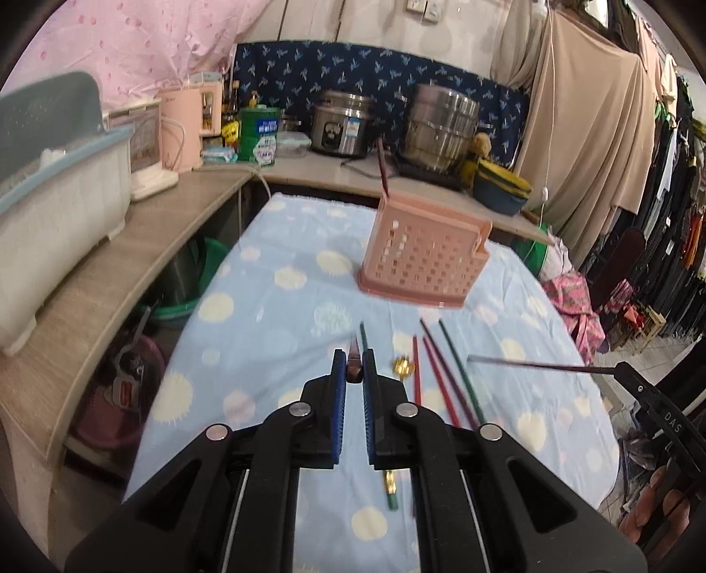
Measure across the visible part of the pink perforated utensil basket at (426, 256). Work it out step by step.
Physical size ≈ 15.8 cm
Opposite edges: (411, 302), (441, 205)
Apparent size = √((441 - 411)² + (302 - 205)²) = 102 px
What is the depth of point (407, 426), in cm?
6.7
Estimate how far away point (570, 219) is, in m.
1.121
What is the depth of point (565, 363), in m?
0.374
